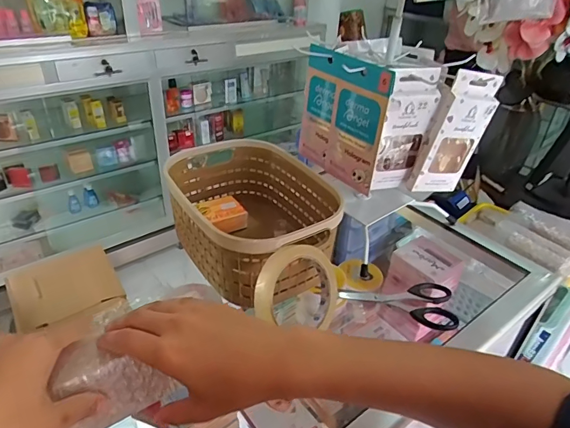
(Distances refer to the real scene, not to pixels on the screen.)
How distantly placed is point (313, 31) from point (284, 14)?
0.191m

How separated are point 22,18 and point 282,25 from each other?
1114 mm

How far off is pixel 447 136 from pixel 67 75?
1.511 m

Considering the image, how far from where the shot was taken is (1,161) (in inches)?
61.92

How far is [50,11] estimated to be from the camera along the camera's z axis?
61.76 inches

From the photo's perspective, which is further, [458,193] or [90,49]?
[90,49]

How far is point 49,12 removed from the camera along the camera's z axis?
1.565 m

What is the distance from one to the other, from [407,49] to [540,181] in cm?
59.4

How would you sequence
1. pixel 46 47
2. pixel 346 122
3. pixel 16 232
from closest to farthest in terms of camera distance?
pixel 346 122 < pixel 46 47 < pixel 16 232

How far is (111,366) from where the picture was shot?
31.7cm

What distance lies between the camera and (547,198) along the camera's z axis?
1063 mm

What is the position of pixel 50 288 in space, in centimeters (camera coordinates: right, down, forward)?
(-24.2, 7.6, 43.5)

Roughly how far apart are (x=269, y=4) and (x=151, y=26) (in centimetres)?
72.0

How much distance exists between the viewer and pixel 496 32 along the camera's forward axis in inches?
41.11

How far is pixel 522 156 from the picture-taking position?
3.997ft

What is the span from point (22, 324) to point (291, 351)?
0.280 metres

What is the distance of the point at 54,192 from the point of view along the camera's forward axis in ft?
5.612

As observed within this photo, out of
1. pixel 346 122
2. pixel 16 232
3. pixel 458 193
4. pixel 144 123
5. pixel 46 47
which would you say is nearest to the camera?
pixel 346 122

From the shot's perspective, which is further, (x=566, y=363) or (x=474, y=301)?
(x=566, y=363)

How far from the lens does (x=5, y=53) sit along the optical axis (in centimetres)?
148.4

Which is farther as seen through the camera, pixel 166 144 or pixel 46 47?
pixel 166 144

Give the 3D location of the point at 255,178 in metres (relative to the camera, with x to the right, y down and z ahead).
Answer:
(-0.042, -0.050, 0.596)

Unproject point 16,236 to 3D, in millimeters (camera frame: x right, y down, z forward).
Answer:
(-1091, 91, 1716)
